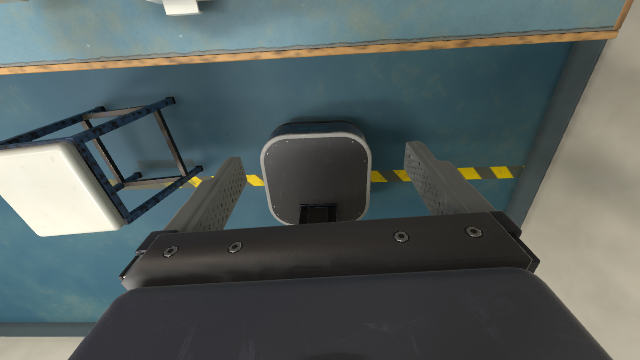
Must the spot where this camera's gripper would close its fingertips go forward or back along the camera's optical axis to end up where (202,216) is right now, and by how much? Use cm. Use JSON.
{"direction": "back", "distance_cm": 5.3}

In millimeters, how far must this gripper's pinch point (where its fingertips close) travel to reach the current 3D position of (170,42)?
323

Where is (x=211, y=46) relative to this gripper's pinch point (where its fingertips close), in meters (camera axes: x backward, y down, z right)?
(-0.167, -0.175, -0.154)

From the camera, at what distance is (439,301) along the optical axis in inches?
2.05

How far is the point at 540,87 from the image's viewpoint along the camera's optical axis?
1.065 m

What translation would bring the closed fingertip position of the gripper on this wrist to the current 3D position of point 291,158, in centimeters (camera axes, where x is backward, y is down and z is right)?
(-83.5, -7.8, -12.2)

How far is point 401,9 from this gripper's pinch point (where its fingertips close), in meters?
0.270

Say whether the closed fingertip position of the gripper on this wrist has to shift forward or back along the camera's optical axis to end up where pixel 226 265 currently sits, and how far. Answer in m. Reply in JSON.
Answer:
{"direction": "back", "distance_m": 0.096}

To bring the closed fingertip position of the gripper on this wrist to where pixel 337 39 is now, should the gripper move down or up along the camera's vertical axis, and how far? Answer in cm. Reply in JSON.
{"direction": "up", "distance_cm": 17.9}

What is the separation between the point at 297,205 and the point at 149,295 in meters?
1.059

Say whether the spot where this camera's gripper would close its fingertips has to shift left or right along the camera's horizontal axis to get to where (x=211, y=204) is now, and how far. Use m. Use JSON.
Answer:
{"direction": "left", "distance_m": 0.057}

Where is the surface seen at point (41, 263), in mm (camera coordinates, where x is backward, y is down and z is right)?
(-1747, 618, -2061)

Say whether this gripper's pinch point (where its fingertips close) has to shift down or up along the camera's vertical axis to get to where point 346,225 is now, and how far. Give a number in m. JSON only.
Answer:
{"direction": "down", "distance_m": 0.027}

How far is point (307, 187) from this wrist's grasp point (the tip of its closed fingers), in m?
0.904

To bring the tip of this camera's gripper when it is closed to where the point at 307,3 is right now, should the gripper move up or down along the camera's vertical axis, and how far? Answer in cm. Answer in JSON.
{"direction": "up", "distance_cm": 21.5}

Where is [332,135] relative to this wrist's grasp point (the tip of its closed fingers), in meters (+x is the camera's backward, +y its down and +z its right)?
(-0.781, -0.166, 0.048)

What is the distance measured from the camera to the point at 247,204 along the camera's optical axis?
1429mm

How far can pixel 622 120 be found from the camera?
83.4cm

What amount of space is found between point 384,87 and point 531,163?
0.864 metres

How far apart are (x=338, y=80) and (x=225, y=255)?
1119 millimetres
